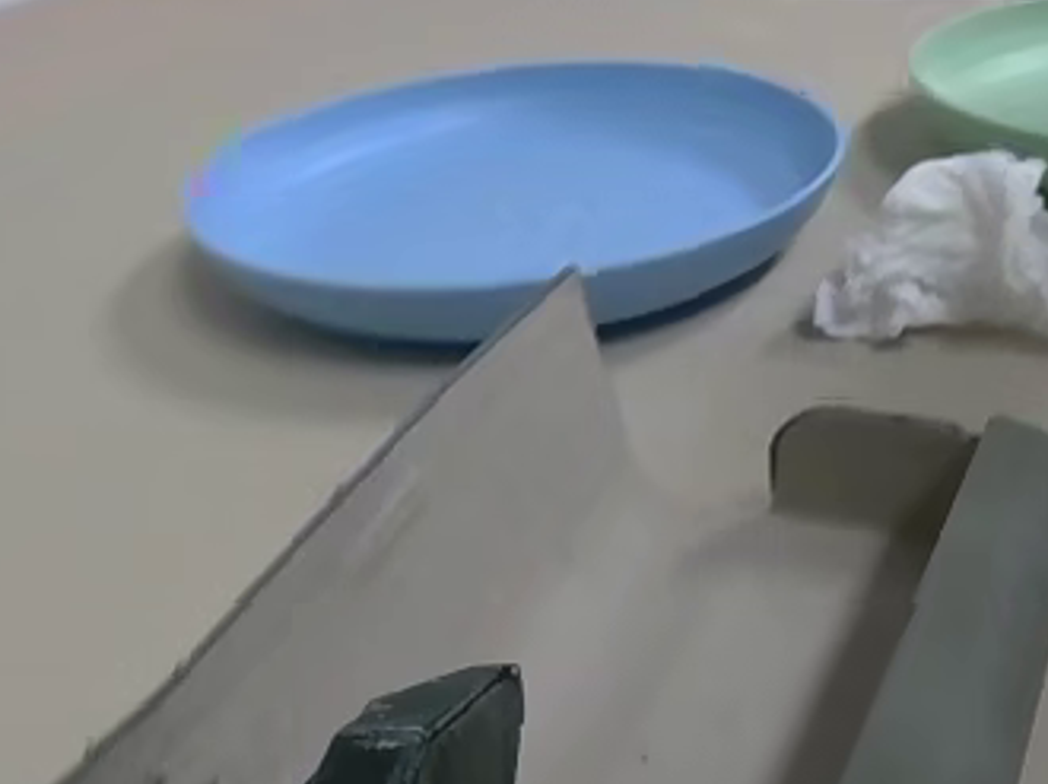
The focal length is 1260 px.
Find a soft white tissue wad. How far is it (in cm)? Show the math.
Position in the image: (963, 249)
Endpoints: (970, 153), (973, 325)
Size in the image = √((973 − 970)² + (325 − 153)²) = 172 px
True size ≈ 4.0 cm
Depth = focal length × true size / size in the image = 1260 × 4.0 / 172 = 29.3 cm
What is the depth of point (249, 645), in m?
0.146
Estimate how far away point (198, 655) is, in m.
0.139
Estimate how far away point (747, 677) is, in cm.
20.3
